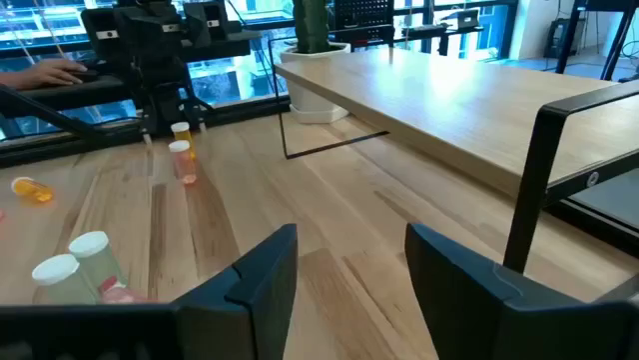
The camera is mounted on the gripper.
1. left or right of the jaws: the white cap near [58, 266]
left
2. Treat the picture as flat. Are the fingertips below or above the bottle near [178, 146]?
below
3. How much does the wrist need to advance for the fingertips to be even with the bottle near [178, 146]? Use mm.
337 mm
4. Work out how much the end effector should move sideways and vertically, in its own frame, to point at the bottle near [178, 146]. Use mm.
left by 215 mm, then down by 57 mm
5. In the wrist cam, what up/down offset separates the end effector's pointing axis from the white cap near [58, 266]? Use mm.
down by 90 mm
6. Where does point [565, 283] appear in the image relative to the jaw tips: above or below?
below
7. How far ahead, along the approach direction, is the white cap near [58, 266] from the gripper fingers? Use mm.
107 mm
